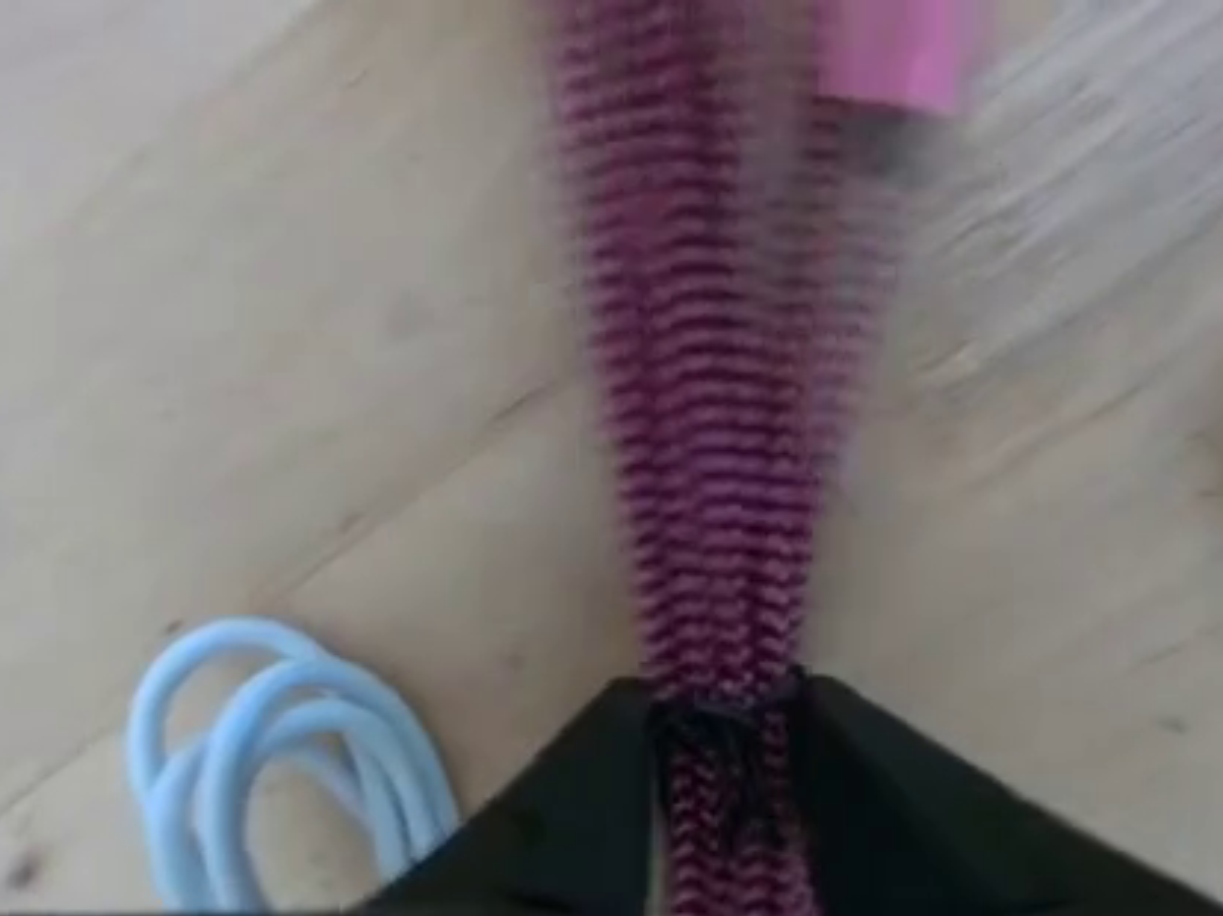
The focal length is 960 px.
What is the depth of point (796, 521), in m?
0.091
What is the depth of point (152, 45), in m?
0.091
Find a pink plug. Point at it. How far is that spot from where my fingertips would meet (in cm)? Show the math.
Where the fingertips would meet: pixel (720, 708), depth: about 11.0 cm
Pink plug: pixel (896, 60), depth: about 8.7 cm
Ahead = object depth - fingertip depth = 8.7 - 11.0 = -2.3 cm
Right of the fingertips: about 1.4 cm
Down from the fingertips: about -6.3 cm
Total distance = sqrt(ahead^2 + right^2 + down^2) = sqrt((-2.3)^2 + 1.4^2 + (-6.3)^2) = 6.9 cm
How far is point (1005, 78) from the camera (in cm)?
9.0
